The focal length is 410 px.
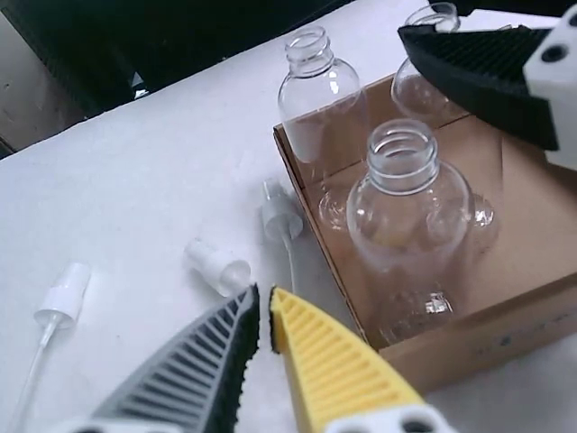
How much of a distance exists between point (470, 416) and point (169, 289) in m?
0.172

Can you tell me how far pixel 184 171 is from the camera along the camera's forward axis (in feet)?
1.036

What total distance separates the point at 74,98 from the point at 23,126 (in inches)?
11.90

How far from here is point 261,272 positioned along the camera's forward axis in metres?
0.235

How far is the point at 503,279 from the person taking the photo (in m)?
0.195

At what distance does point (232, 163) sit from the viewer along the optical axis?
0.305m

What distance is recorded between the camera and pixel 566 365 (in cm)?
16.5

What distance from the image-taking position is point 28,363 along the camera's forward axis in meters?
0.242

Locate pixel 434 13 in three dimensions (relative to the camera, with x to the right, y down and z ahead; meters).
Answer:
(0.050, -0.071, 0.141)

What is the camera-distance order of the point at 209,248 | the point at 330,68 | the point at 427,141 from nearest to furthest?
the point at 427,141 < the point at 330,68 < the point at 209,248

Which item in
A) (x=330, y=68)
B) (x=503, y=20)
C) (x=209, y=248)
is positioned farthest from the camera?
(x=503, y=20)

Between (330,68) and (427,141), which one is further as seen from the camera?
(330,68)

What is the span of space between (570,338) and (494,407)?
45 mm

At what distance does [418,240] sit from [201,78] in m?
0.335

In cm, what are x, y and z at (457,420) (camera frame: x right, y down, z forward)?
(6.8, 8.1, 16.4)

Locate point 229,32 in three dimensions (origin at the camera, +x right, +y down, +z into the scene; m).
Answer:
(-0.086, -0.265, 0.581)

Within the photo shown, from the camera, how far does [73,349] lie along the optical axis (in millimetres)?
240

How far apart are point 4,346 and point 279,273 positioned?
0.595 ft

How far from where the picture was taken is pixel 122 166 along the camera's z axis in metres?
0.345

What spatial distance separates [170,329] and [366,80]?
23.4 centimetres

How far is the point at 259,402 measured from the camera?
0.626 ft

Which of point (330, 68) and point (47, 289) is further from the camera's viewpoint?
point (47, 289)

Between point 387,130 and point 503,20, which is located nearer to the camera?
point 387,130
